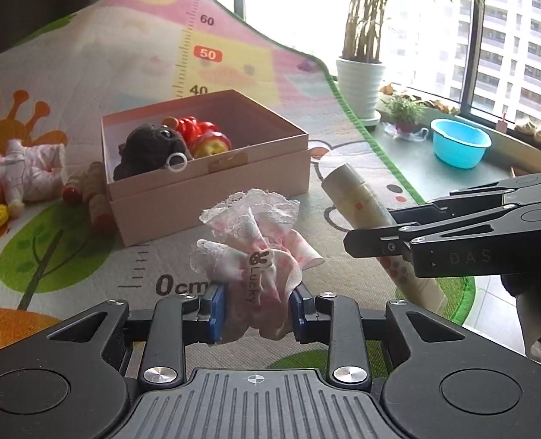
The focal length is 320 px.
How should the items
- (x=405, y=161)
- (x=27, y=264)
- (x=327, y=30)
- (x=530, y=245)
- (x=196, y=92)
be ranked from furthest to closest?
(x=327, y=30) → (x=405, y=161) → (x=196, y=92) → (x=27, y=264) → (x=530, y=245)

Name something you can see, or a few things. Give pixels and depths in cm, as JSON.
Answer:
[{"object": "pink box", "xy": [210, 194], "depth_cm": 29.2}, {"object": "wooden toy", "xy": [89, 194], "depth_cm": 31.1}]

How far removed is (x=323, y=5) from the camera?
210.8cm

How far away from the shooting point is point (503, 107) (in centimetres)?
157.6

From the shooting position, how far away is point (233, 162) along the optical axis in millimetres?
286

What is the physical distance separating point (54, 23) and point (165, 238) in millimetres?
543

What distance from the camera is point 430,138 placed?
1794mm

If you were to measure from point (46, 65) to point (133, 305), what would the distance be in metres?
0.45

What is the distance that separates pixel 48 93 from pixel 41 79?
0.03 m

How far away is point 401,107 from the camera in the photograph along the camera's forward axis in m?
1.76

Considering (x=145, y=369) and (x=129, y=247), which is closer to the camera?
(x=145, y=369)

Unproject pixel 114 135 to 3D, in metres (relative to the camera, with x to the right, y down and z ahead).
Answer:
(-0.211, -0.114, 0.393)

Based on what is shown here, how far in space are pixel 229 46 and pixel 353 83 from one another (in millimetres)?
1342

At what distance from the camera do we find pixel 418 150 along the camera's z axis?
5.633 feet

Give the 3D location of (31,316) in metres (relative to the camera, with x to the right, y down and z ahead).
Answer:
(-0.194, 0.083, 0.203)

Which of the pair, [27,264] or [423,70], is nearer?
[27,264]

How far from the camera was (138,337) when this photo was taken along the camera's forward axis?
0.294 ft

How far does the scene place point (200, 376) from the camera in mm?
63
